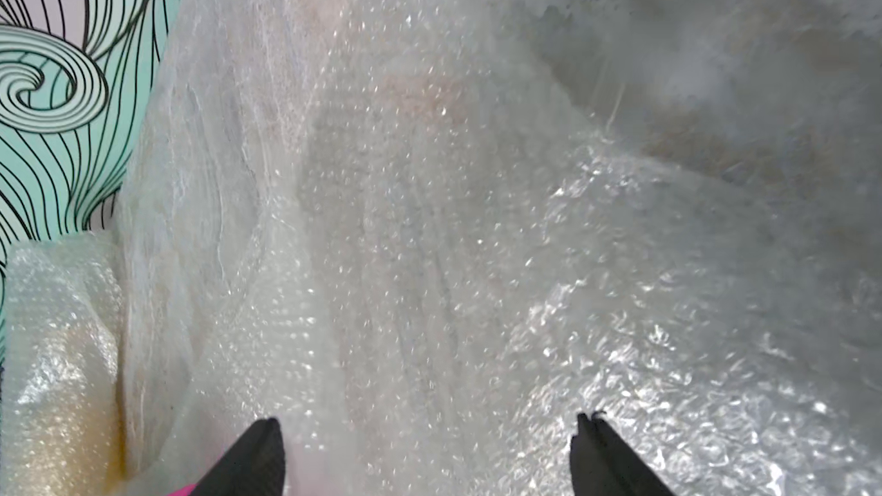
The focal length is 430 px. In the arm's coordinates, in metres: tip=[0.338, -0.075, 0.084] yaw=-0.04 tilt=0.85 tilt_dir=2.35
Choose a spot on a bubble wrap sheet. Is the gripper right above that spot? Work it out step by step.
Bubble wrap sheet: at (421, 267)
Where the gripper would land: (561, 363)
Error right in the image ~ -0.065 m
Error up in the image ~ 0.029 m
Image right, in the arm's axes = (cos(yaw), sin(yaw)) = (cos(-0.04), sin(-0.04)) = (0.999, -0.040)
Image up, in the arm's axes = (-sin(yaw), cos(yaw)) = (0.040, 0.999)
Move = error right * image right + error up * image up = -0.065 * (0.999, -0.040) + 0.029 * (0.040, 0.999) = (-0.064, 0.032) m
Goal = tip + move = (0.338, -0.075) + (-0.064, 0.032) = (0.274, -0.043) m
Distance to move = sqrt((-0.064)**2 + 0.032**2) = 0.072 m
Lined up (within 0.02 m)? 0.072 >= 0.02, so no
